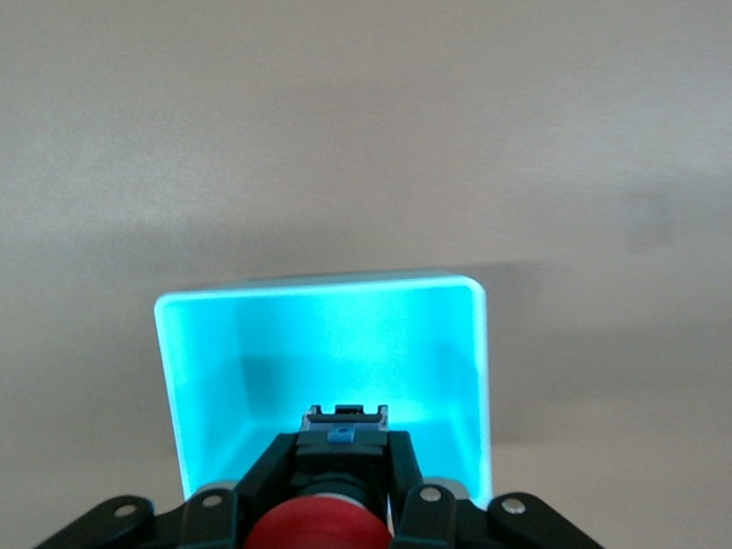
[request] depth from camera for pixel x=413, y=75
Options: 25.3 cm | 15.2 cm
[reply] 25.3 cm
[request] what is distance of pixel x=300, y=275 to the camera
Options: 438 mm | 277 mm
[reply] 277 mm
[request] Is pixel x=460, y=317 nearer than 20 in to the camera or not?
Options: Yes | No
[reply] Yes
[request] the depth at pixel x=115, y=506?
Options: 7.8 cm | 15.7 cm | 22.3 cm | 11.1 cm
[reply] 11.1 cm
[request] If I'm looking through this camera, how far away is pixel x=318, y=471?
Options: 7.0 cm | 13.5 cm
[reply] 13.5 cm
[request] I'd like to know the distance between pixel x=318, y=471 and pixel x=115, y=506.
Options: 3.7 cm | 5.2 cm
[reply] 5.2 cm
